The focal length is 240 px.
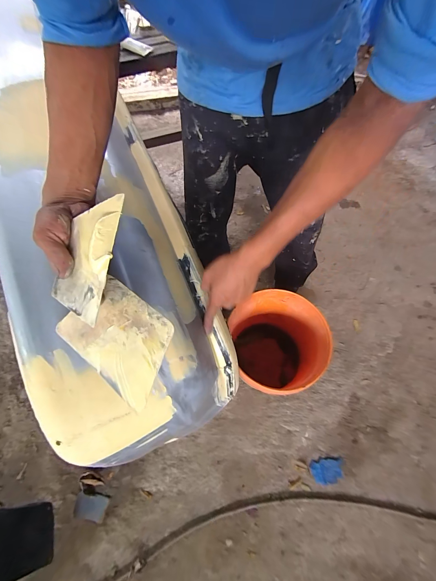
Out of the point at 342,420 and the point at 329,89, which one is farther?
the point at 342,420

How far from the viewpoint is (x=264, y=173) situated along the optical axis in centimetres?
60.7

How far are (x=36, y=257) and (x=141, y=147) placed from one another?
367mm

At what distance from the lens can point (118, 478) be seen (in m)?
0.879

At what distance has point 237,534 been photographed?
2.661 feet

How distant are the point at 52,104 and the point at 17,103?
21.3 centimetres

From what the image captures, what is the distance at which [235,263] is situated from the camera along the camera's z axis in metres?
0.366

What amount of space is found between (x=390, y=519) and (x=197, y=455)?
66.5 centimetres

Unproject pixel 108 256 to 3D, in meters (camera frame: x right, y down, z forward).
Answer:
(-0.114, -0.036, 0.254)

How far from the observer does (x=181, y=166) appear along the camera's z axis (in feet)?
4.750

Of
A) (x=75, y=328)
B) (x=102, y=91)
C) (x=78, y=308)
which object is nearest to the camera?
(x=78, y=308)

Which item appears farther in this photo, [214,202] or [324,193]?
[214,202]

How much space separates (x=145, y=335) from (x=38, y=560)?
0.461 m

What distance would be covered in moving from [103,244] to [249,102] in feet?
1.422

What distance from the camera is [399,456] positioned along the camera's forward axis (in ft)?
2.864

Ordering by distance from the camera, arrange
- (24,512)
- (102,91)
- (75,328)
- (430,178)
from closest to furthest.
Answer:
(75,328)
(102,91)
(24,512)
(430,178)

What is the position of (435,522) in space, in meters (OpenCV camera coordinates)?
(0.711, 0.758, 0.792)

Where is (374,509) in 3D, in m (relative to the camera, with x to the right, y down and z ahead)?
(0.525, 0.737, 0.815)

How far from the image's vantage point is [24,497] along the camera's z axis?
89.2 cm

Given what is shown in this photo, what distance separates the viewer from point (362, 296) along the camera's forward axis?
43.47 inches

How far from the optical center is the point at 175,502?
838 mm

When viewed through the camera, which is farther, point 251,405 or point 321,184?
point 251,405

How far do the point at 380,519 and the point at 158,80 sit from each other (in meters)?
3.085
